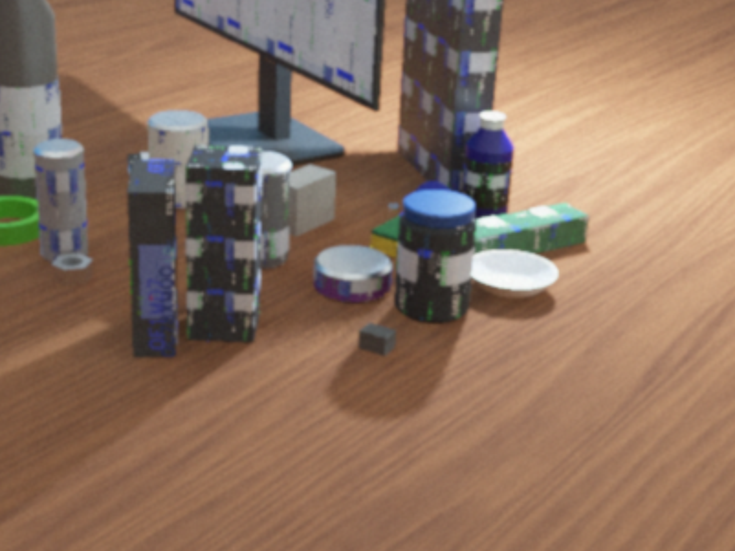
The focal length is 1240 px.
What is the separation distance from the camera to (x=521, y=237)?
1456mm

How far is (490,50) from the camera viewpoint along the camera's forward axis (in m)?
1.555

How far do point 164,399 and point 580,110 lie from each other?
3.614 feet

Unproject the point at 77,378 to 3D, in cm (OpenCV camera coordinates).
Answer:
(-27.3, 9.7, 116.1)

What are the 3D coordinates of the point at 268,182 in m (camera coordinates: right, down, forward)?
(-0.108, -0.102, 1.353)

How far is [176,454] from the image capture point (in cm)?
105.2

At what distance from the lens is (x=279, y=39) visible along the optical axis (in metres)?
1.697

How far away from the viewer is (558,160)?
179.3 centimetres

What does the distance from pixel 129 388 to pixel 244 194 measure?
0.695 ft

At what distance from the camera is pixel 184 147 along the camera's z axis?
1516mm

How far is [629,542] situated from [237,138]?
99.0 centimetres

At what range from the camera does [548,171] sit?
174.8cm

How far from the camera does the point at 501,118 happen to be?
5.040 ft

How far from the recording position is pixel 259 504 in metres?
0.994

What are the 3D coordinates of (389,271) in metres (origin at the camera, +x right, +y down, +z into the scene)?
(0.024, -0.004, 1.342)

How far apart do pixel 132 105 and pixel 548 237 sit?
778mm
